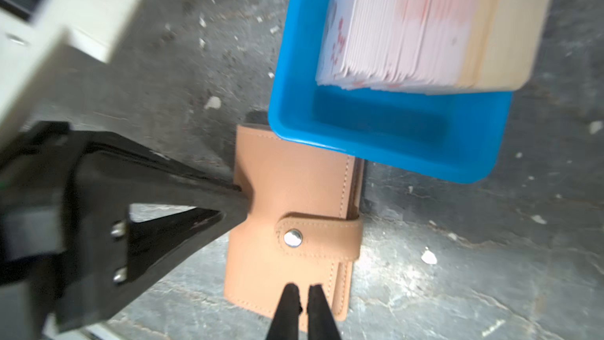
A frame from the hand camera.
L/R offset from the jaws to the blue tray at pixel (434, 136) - Right: 6.9 cm.
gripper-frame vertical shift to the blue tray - Up: 2.8 cm.
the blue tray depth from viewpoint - 14.5 cm.
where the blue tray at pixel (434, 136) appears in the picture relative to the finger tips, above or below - Above.
